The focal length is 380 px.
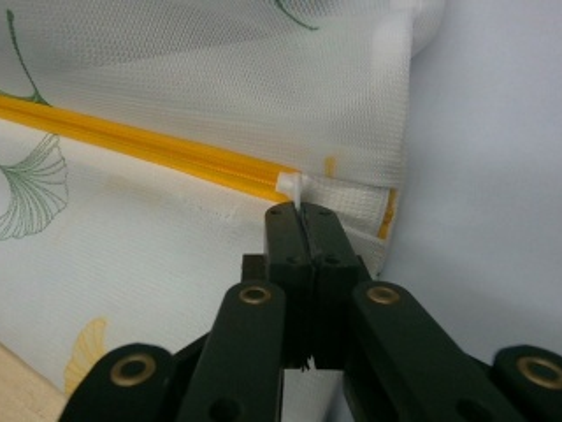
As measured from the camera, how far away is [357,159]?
108 mm

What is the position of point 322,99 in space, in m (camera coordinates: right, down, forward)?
(0.012, -0.031, 0.108)

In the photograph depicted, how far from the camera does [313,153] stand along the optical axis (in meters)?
0.11

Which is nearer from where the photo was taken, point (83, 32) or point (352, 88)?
point (352, 88)

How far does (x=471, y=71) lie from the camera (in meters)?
0.14

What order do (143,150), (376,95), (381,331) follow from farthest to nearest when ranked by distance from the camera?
(143,150)
(376,95)
(381,331)

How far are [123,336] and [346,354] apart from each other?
8.9cm

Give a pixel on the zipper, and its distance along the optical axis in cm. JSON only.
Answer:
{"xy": [111, 136], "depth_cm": 16.1}

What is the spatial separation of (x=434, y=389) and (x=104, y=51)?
13.8 centimetres

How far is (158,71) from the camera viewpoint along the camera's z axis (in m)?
0.13

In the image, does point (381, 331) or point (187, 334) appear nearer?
point (381, 331)

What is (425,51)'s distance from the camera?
144mm

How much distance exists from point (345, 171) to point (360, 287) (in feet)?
0.15

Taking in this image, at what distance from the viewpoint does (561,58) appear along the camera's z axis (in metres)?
0.13

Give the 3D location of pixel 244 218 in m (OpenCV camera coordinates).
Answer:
(-0.013, 0.003, 0.131)

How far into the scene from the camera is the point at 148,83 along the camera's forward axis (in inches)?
5.25

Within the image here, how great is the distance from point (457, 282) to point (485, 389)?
0.243ft

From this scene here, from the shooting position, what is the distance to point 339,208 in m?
0.11
